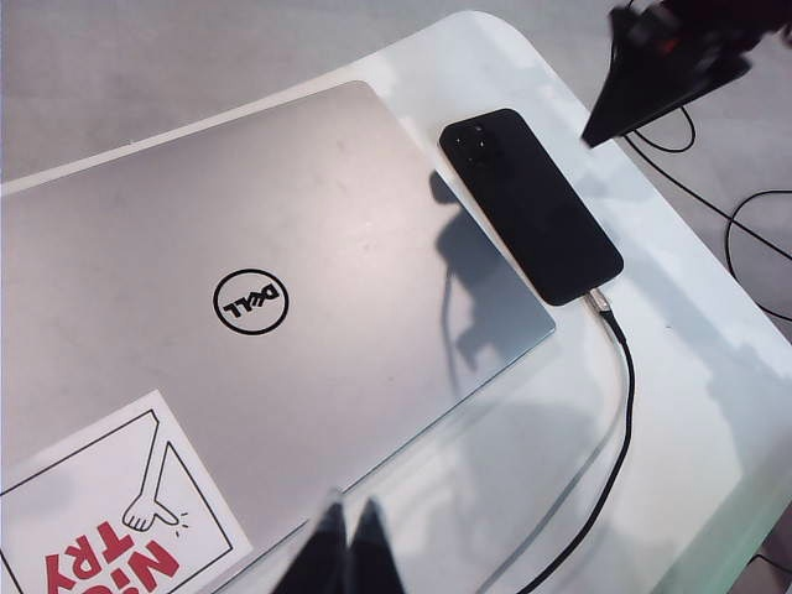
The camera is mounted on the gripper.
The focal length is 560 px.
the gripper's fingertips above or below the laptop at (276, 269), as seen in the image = below
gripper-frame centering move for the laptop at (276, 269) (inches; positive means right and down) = (-2.7, 2.5)
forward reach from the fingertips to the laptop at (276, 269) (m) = 0.228
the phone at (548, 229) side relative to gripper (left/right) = right
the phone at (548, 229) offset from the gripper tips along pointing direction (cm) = 32.2
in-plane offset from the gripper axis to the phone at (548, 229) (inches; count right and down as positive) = (4.3, 3.0)
